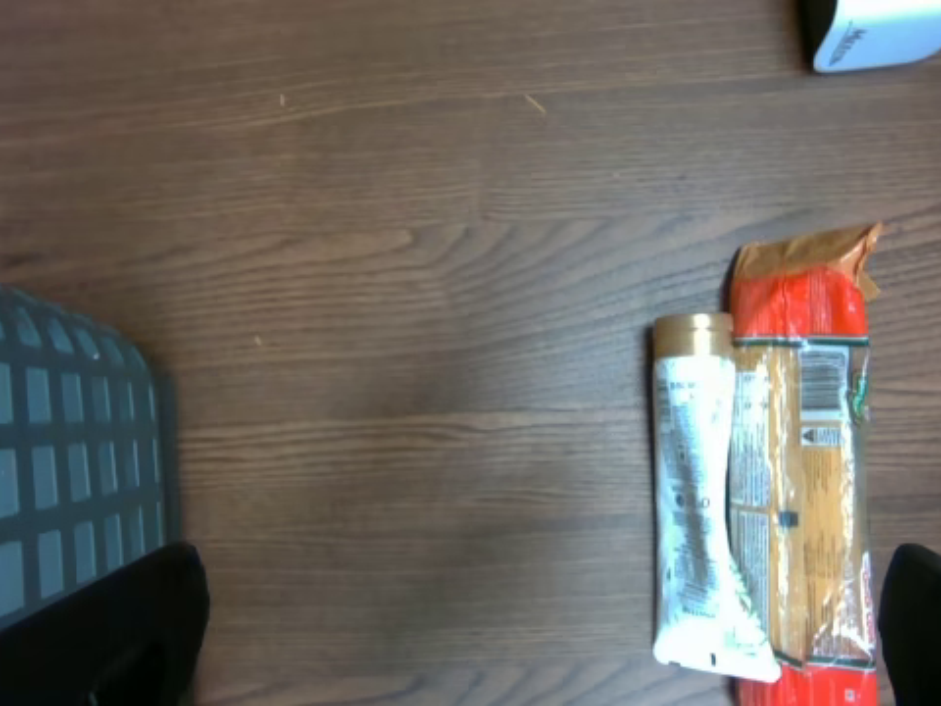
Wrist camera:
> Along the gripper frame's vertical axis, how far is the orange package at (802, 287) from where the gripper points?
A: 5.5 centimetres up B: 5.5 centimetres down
B: 5.5 centimetres down
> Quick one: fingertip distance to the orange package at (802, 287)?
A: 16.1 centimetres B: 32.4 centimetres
B: 32.4 centimetres
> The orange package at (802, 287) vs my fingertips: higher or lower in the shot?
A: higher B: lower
A: higher
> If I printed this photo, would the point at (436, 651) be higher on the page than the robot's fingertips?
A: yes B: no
B: no
